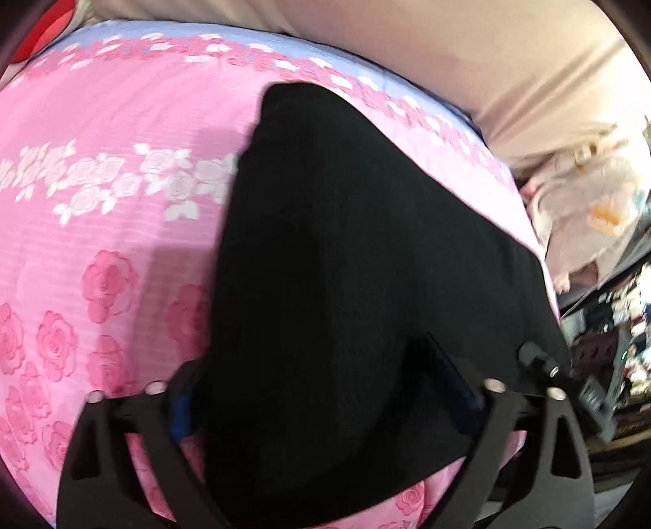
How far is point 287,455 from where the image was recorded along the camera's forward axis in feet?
0.26

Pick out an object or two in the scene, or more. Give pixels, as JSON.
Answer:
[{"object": "pink rose-patterned bedspread", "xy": [101, 228]}, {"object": "black pants", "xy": [366, 264]}]

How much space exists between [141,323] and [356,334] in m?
0.10

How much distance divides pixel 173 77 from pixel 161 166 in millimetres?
142

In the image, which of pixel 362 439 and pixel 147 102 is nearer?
pixel 362 439

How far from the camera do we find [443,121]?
41.2 centimetres

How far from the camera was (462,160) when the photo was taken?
37.1cm

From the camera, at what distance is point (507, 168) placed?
0.54 meters

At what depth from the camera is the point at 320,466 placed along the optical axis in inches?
3.08

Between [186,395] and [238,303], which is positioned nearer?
[186,395]

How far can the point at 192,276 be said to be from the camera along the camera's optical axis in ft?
0.37

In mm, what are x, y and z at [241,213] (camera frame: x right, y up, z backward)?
(-44, 27, -127)

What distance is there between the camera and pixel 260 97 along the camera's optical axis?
0.20 m

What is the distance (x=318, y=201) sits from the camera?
13.0 centimetres

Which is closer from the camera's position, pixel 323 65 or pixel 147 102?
pixel 147 102

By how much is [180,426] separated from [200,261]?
8.2cm

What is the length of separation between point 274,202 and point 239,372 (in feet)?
0.28

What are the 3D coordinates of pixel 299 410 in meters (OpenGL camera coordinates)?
(-0.010, -0.058, -0.087)
